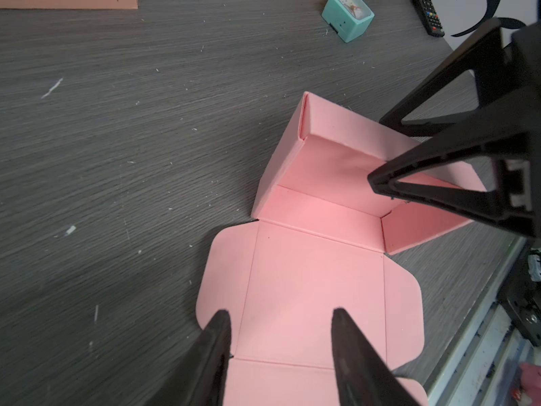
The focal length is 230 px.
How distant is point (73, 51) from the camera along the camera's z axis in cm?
20.7

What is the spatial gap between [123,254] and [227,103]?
164mm

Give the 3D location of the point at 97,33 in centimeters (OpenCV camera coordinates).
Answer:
(-16.6, -15.3, 22.0)

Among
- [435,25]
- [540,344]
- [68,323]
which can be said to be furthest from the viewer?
[435,25]

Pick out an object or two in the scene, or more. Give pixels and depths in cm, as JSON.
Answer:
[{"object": "flat lid panel", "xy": [312, 281], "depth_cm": 21.0}]

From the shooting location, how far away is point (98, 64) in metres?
0.211

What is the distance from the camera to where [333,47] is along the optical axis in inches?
13.01

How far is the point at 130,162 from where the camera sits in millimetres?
194

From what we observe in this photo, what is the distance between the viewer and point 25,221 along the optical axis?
0.533ft

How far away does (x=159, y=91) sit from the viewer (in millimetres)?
222

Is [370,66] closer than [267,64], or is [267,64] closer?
[267,64]

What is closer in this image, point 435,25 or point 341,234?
point 341,234

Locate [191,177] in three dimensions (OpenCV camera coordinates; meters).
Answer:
(-0.070, -0.022, 0.206)

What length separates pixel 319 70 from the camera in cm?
30.5

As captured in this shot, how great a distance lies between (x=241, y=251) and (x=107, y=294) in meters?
0.097

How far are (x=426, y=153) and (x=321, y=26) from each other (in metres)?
0.325

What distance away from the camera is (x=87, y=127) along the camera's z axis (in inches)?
7.56

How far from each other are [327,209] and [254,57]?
194 millimetres
